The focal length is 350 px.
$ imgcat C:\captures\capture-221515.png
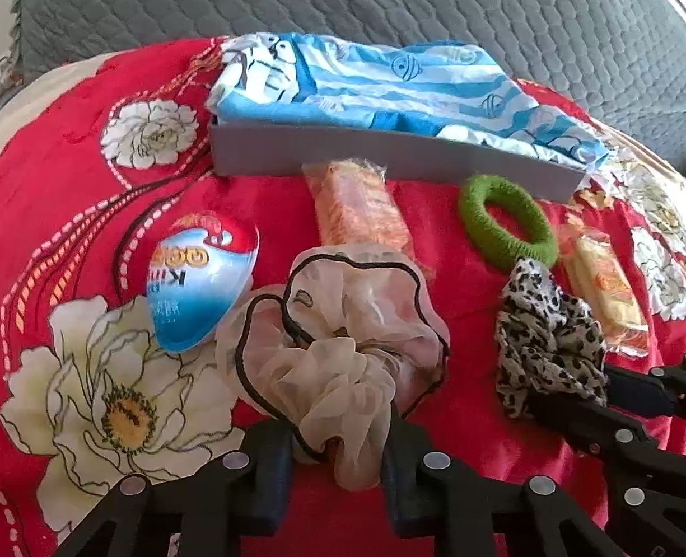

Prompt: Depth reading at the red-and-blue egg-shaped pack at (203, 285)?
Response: roughly 12.6 centimeters

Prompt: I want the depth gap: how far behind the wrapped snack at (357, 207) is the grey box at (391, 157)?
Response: roughly 4.7 centimeters

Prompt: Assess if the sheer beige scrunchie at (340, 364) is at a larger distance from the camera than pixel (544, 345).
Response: no

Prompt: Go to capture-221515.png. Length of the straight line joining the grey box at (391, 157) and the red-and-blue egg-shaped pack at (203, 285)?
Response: roughly 15.2 centimeters

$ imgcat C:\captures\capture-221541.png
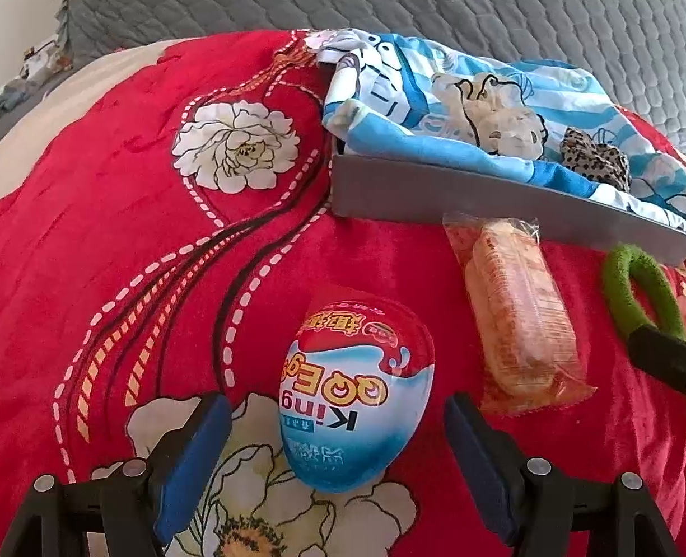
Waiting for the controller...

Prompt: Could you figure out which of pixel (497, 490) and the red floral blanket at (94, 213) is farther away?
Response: the red floral blanket at (94, 213)

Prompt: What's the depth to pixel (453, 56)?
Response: roughly 28.5 centimeters

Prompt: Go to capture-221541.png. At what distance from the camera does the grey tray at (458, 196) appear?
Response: roughly 16.5 centimeters

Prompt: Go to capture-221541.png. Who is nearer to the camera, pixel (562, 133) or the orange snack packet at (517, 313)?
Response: the orange snack packet at (517, 313)

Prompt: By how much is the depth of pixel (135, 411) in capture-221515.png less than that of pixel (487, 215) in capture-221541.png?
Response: 4.7 centimeters

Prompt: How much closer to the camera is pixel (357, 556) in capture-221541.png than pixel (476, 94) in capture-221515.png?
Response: 26.6 centimeters

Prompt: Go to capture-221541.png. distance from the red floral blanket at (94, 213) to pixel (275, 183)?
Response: roughly 10.9 centimeters

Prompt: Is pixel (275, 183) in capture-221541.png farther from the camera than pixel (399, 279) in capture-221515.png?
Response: yes

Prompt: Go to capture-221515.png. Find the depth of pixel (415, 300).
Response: roughly 12.8 centimeters

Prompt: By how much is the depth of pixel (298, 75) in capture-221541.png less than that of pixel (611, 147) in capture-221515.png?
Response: 10.6 centimeters

